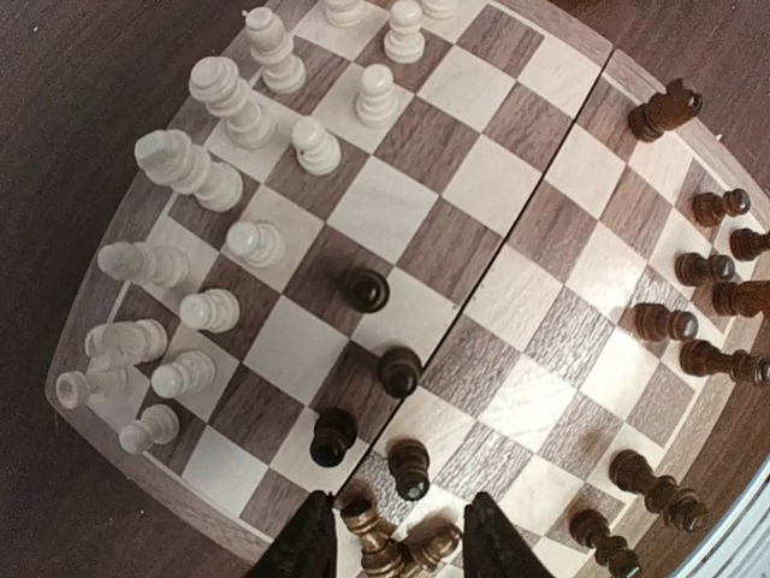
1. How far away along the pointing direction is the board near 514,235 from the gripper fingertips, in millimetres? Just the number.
80
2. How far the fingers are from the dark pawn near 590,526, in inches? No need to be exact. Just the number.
4
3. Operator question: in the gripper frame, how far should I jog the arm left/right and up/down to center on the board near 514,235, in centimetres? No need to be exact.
right: 4 and up: 5
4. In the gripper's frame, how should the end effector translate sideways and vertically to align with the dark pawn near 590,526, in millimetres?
right: 80 and down: 58
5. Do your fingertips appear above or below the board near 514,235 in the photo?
below
